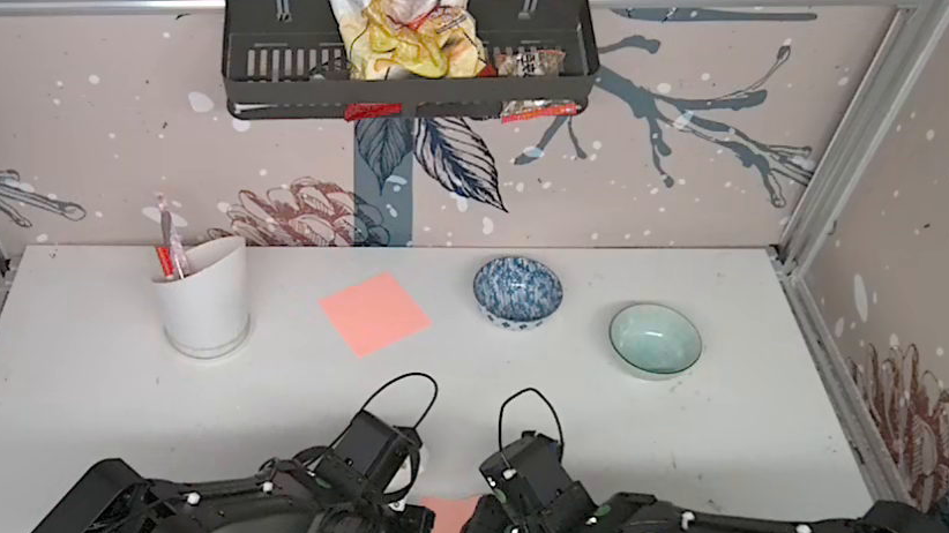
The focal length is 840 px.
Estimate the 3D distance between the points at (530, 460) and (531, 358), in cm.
39.3
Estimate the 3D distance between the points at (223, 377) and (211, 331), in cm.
6.3
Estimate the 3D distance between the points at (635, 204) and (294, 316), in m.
0.53
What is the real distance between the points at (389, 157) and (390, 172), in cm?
2.7
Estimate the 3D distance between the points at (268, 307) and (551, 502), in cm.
54.8
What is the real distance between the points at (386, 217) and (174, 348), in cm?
36.8
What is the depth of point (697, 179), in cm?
121.8
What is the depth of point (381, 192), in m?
1.22
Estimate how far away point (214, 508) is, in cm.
57.2
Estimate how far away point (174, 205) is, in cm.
122.4
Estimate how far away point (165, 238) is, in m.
1.09
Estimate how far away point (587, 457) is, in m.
0.65
